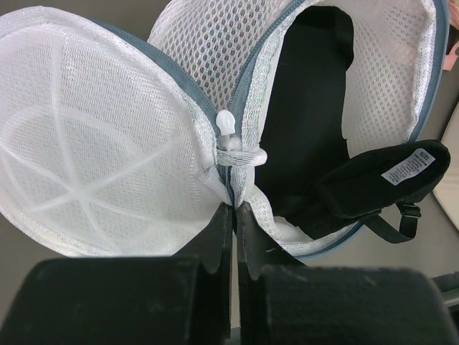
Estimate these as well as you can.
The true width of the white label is 1.2 cm.
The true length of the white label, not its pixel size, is 3.1 cm.
